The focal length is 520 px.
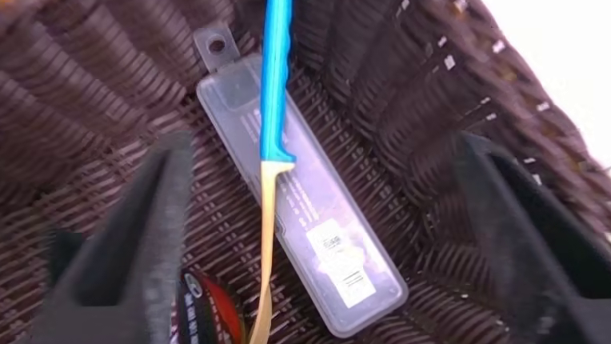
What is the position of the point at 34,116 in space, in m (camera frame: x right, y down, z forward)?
(-0.110, -0.023, 0.204)

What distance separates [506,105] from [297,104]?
114 millimetres

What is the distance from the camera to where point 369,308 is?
0.680 ft

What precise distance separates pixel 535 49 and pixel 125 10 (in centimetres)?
20.2

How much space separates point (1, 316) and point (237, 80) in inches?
6.13

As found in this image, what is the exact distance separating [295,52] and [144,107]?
76mm

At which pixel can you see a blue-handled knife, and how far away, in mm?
(277, 74), 197 mm

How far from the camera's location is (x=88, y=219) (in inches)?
9.63

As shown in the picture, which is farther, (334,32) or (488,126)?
(334,32)

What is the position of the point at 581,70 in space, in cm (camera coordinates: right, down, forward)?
(14.0, -5.2, 26.5)

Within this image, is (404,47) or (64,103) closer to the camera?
(404,47)

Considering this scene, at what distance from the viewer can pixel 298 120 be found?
0.754ft

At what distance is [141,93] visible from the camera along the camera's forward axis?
231mm

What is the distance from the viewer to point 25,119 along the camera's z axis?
0.202 metres

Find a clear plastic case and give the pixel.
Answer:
[327,234]

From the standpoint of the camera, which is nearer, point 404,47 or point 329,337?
point 404,47

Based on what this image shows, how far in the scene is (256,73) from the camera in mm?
235

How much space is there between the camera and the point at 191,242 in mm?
240

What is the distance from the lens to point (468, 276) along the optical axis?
0.655ft
